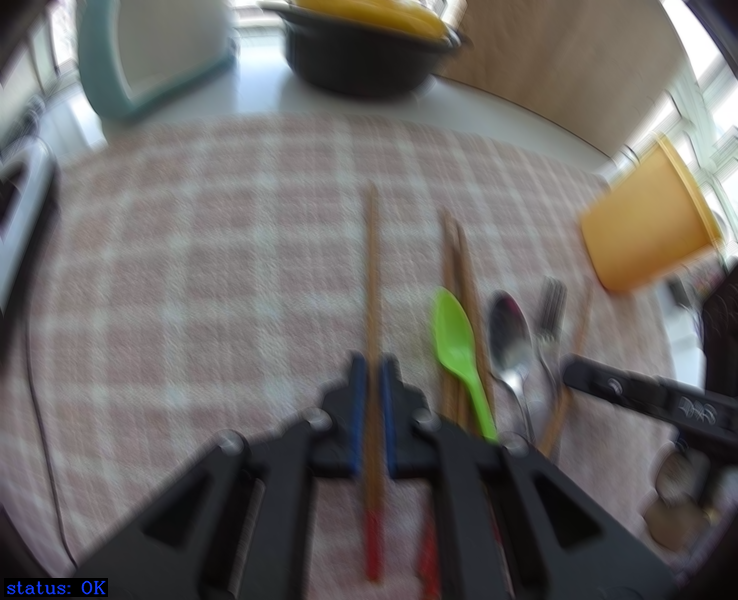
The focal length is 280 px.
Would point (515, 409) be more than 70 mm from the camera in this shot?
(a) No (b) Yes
(b) Yes

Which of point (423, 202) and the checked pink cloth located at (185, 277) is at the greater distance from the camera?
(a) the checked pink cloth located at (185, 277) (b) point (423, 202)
(b) point (423, 202)

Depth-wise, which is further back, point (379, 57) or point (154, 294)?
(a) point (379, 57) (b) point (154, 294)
(a) point (379, 57)

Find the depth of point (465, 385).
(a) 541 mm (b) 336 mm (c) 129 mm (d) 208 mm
(c) 129 mm

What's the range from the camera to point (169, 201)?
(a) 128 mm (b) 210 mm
(a) 128 mm

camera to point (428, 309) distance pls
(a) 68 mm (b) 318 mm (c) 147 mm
(c) 147 mm

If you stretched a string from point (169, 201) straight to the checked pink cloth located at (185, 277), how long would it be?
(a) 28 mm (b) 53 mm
(b) 53 mm

